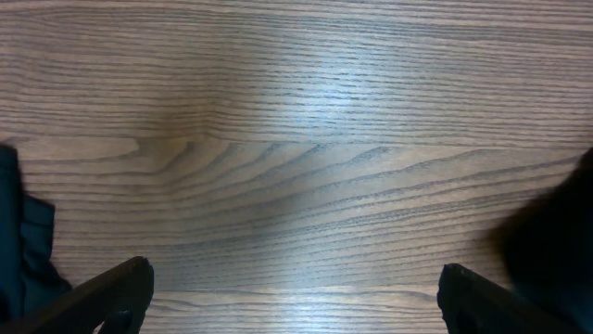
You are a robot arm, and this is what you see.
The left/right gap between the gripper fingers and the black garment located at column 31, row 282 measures 0.19 m to the left.
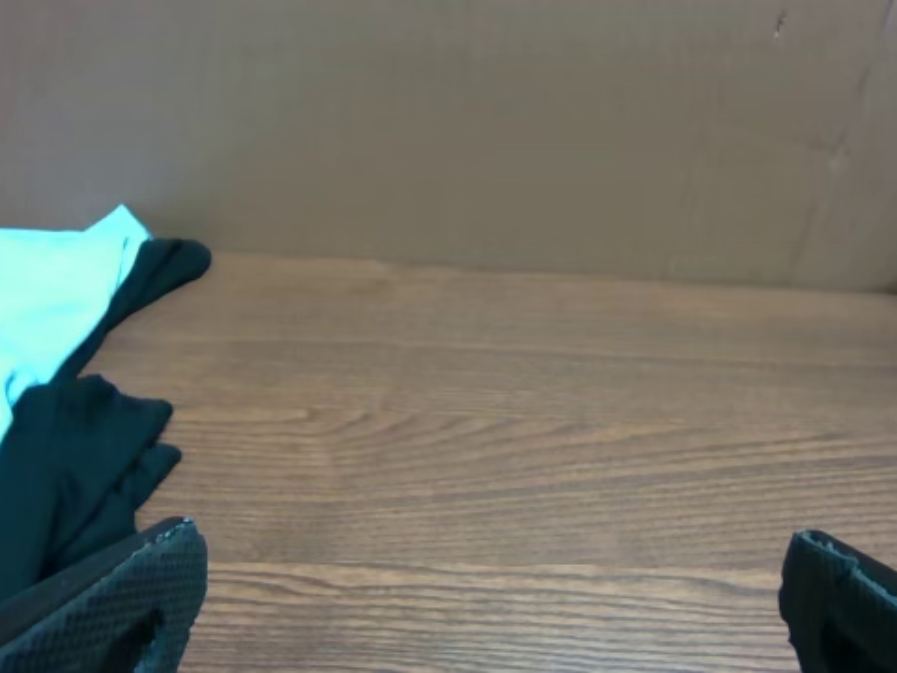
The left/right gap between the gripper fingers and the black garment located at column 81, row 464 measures 0.21 m to the left.
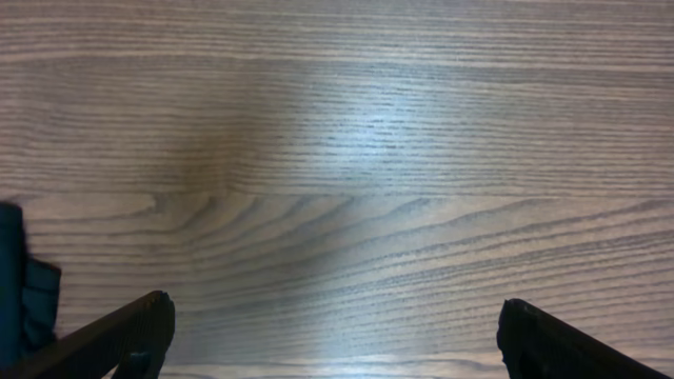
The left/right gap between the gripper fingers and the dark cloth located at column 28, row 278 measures 0.20 m to the left.
